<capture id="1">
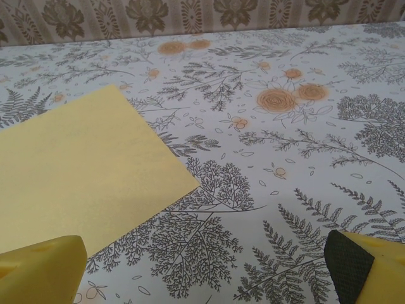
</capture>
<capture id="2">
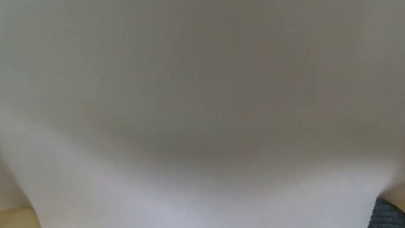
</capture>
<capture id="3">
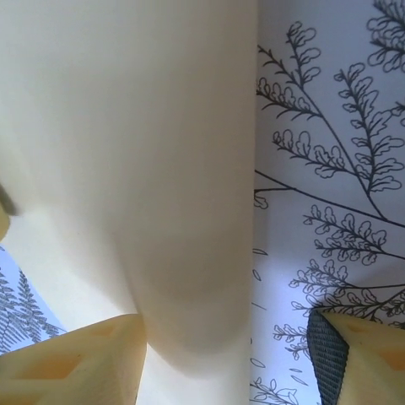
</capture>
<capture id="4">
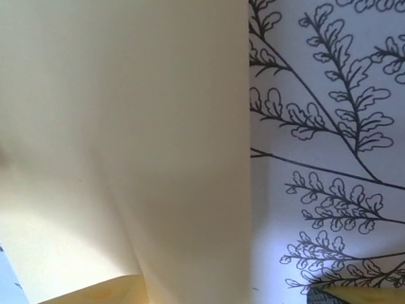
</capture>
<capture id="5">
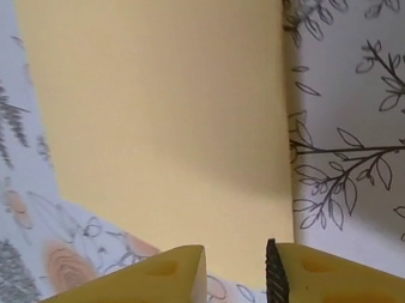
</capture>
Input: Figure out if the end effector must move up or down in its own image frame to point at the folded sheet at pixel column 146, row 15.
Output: up
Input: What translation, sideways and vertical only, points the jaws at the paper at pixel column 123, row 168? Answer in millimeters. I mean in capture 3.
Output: left: 27 / up: 44
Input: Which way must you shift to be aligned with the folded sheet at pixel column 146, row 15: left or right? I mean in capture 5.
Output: left
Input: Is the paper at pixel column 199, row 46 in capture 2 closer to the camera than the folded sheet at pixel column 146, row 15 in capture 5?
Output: yes
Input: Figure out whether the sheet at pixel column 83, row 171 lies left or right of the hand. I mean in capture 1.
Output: left
